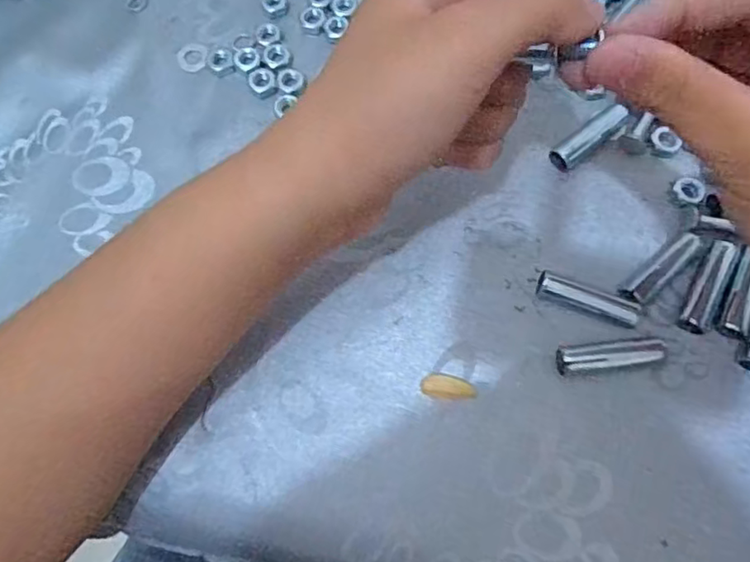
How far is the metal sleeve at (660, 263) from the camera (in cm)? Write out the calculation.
Edge pixels: (629, 299), (698, 234)
Actual size ≈ 3.9 cm
Size in pixels = √((698 - 629)² + (299 - 234)²) = 95 px
Focal length ≈ 590 px
Distance from the camera = focal length · actual size / size in pixels = 590 · 3.9 / 95 = 24.2 cm
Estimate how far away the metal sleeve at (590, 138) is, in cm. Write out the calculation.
Edge pixels: (554, 166), (627, 108)
Actual size ≈ 4.2 cm
Size in pixels = √((627 - 554)² + (166 - 108)²) = 93 px
Distance from the camera = focal length · actual size / size in pixels = 590 · 4.2 / 93 = 26.6 cm
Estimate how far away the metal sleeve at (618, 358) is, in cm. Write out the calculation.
Edge pixels: (555, 362), (667, 349)
Actual size ≈ 4.4 cm
Size in pixels = √((667 - 555)² + (362 - 349)²) = 113 px
Distance from the camera = focal length · actual size / size in pixels = 590 · 4.4 / 113 = 23.0 cm
